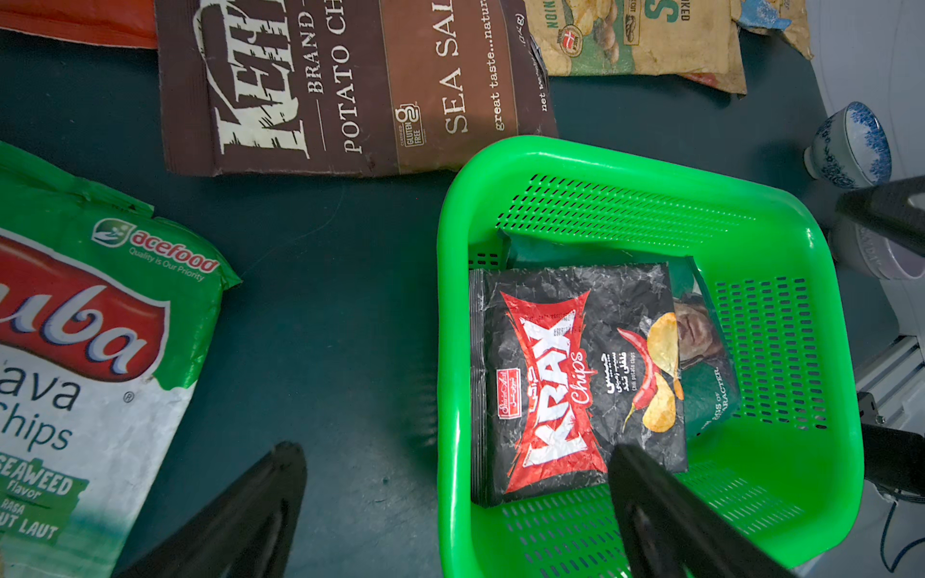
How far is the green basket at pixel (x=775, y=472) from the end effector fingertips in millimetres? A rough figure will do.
It's 364 millimeters.

